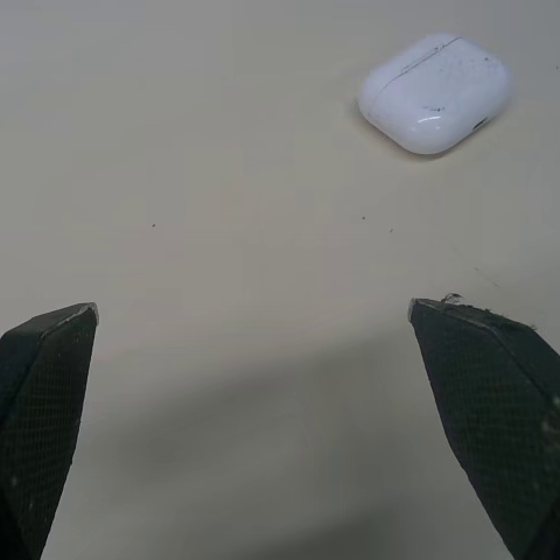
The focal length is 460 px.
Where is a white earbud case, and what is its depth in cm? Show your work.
Location: (445, 86)
Edges: (381, 130), (491, 53)
Span in pixels = √((491 − 381)² + (130 − 53)²) = 134 px
Actual span ≈ 4.9 cm
Distance from the camera = focal length × actual span / span in pixels = 460 × 4.9 / 134 = 16.8 cm
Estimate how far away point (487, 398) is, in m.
0.073
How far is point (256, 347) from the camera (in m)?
0.136
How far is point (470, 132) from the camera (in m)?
0.167
